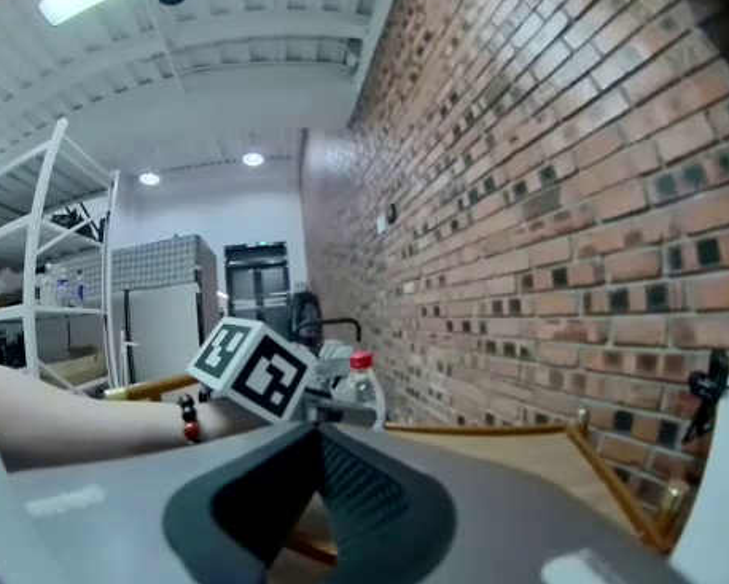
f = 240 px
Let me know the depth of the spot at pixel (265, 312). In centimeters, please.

approx. 541.1 cm

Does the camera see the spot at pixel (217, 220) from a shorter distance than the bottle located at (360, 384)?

nope

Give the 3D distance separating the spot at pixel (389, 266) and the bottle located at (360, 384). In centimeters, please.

approx. 117.8 cm

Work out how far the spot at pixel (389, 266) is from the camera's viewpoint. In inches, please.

approx. 57.0 in

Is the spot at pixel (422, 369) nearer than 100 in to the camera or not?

yep

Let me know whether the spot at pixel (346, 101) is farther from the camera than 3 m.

nope

